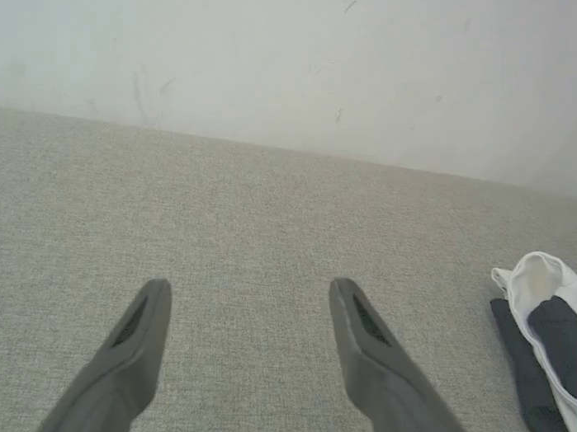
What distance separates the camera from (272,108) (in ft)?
1.759

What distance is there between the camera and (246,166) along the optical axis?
34.9 centimetres

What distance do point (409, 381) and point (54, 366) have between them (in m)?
0.172

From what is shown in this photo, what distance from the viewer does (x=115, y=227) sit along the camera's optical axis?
254 millimetres

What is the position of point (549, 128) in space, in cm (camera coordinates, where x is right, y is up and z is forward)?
(37.4, 12.6, 60.0)

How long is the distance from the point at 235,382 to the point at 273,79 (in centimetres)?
40.8

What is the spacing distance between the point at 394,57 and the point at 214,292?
0.406 m

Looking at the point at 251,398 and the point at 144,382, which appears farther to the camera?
the point at 251,398

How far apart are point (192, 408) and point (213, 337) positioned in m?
0.037

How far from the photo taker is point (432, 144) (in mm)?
599

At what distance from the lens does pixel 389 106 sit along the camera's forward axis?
0.553 m

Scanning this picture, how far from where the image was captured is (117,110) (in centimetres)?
51.4

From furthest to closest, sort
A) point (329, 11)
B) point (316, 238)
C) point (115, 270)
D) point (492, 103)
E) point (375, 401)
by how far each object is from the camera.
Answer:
point (492, 103) → point (329, 11) → point (316, 238) → point (115, 270) → point (375, 401)

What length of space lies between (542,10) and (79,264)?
561 millimetres

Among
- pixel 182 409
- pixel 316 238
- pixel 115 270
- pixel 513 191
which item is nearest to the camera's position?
pixel 182 409

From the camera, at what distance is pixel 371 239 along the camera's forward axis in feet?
0.967

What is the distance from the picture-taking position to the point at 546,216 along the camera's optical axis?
1.253 feet

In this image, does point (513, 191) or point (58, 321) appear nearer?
point (58, 321)

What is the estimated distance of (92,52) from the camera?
1.527 feet

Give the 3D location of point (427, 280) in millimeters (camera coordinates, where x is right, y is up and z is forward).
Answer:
(91, -43, 271)

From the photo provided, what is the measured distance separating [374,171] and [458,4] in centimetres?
25.1

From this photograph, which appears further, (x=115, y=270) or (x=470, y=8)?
(x=470, y=8)

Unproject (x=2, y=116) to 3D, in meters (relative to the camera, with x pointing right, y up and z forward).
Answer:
(-0.264, 0.092, 0.359)
